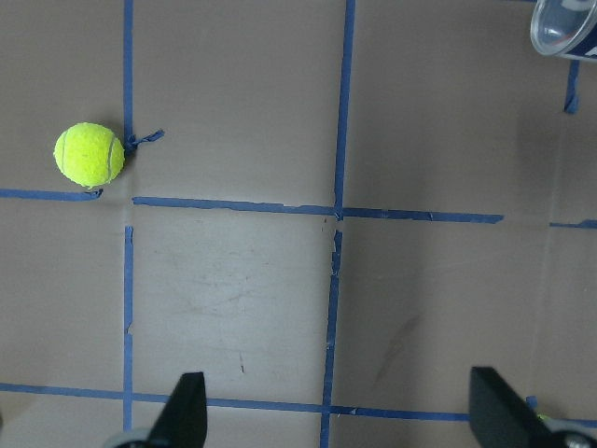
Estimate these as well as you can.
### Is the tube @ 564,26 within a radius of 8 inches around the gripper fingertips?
No

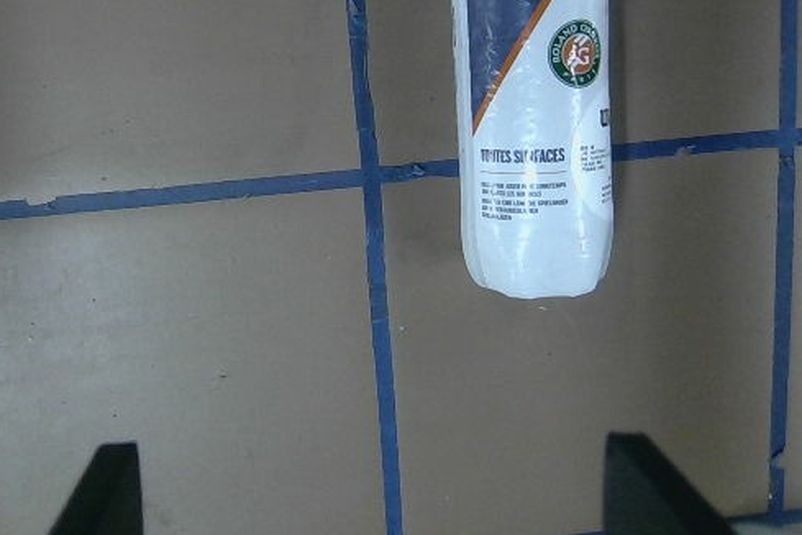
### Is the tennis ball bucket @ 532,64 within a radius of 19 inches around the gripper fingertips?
Yes

